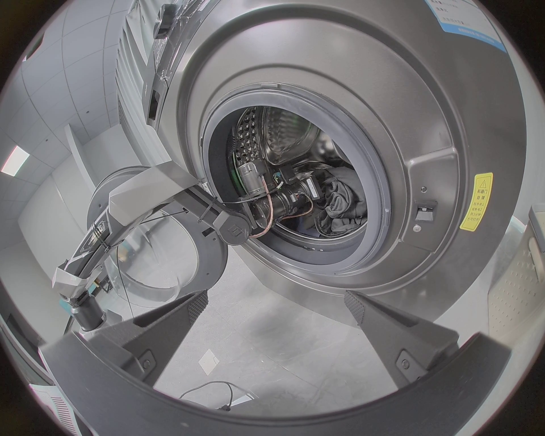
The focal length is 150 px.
camera proximity pixel <275, 297> vs pixel <395, 230>: Pixel <395, 230>.
closer: pixel <146, 203> or pixel <234, 130>: Pixel <146, 203>.
pixel <384, 283> camera distance: 7.1 inches.
viewer distance to pixel <180, 254>: 14.2 inches.
viewer distance to pixel <303, 234>: 14.6 inches.
3D dist pixel <234, 130> to pixel <384, 283>: 14.3 inches.
